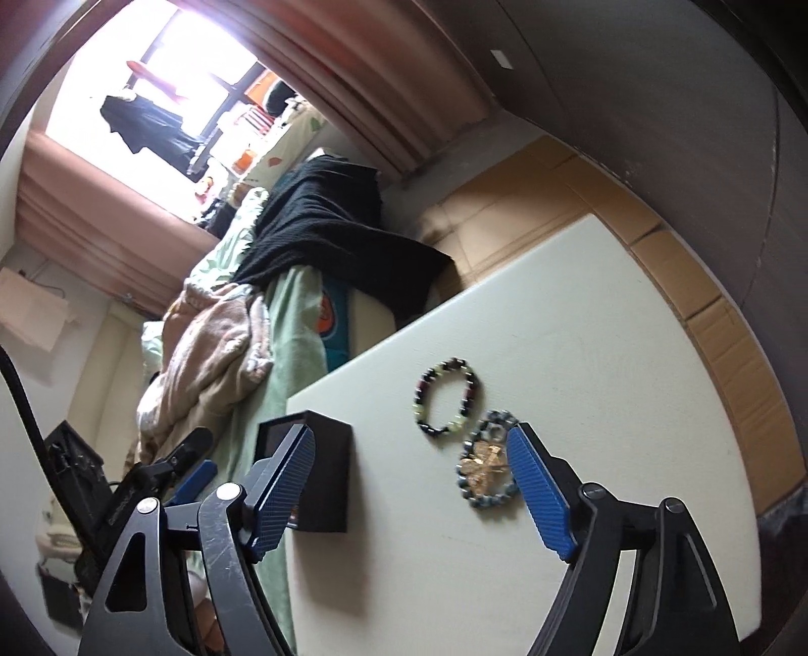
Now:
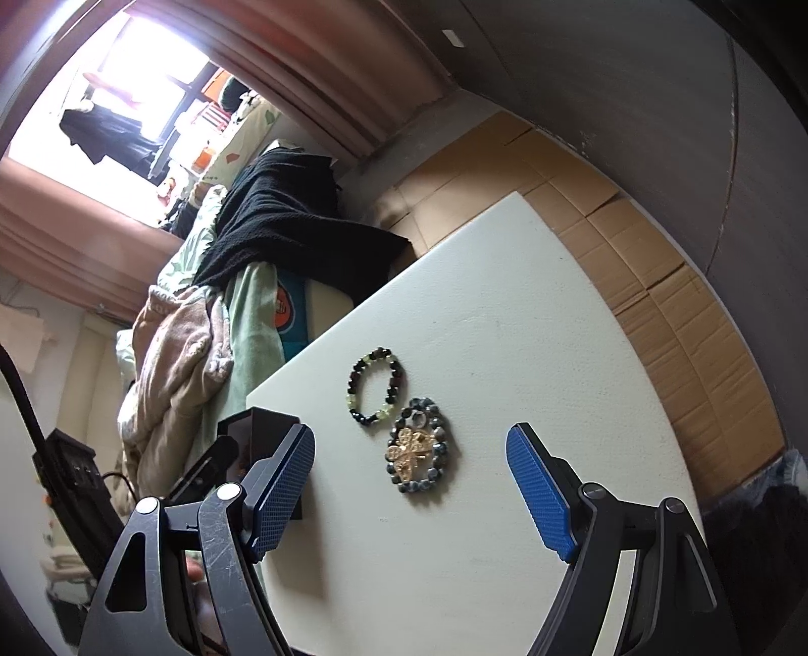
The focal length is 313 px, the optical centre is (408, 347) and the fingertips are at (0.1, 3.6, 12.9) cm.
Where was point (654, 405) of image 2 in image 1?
[724, 426]
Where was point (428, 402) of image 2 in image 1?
[508, 415]
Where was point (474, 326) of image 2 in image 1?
[556, 342]
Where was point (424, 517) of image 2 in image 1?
[495, 533]
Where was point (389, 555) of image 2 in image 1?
[449, 573]
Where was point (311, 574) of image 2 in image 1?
[351, 591]
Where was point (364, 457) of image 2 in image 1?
[430, 470]
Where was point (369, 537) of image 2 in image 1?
[427, 553]
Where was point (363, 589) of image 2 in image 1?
[413, 608]
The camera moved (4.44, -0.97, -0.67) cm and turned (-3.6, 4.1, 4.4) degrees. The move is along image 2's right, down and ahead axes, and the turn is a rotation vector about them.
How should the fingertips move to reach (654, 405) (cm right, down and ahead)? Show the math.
Match in image 1: (724, 426)
Lens distortion: too large to triangulate
Estimated depth ≈ 13.2 cm
Right of the camera ≈ 13.7 cm
Down from the camera ≈ 3.3 cm
From the fingertips = (right, down, depth) − fingertips = (13.7, 3.3, 13.2) − (0.1, 3.6, 12.9) = (13.6, -0.3, 0.3) cm
Between the fingers? no
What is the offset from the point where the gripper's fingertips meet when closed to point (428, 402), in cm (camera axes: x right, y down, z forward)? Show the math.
Match in image 1: (508, 415)
Lens distortion: too large to triangulate
Estimated depth ≈ 22.6 cm
Right of the camera = (x − centre x) × depth ÷ focal length = (428 − 408) × 22.6 ÷ 313 = 1.4 cm
Down from the camera = (y − centre y) × depth ÷ focal length = (402 − 347) × 22.6 ÷ 313 = 4.0 cm
From the fingertips = (right, down, depth) − fingertips = (1.4, 4.0, 22.6) − (0.1, 3.6, 12.9) = (1.3, 0.4, 9.7) cm
Between the fingers? no
